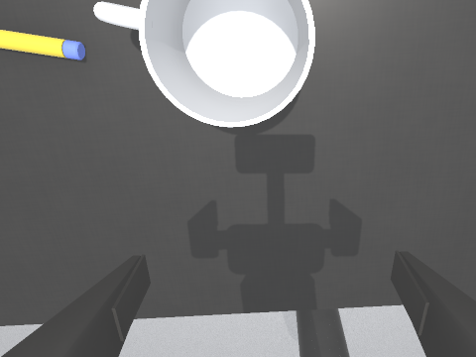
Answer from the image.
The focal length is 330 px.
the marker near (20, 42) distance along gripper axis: 6 inches.
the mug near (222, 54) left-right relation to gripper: Left.
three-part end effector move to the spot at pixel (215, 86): 2 inches left, 2 inches up and 6 inches forward.
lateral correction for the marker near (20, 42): Left.
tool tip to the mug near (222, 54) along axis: 6 inches.
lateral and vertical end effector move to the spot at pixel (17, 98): 8 inches left and 1 inch up.
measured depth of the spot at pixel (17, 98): 10 inches.
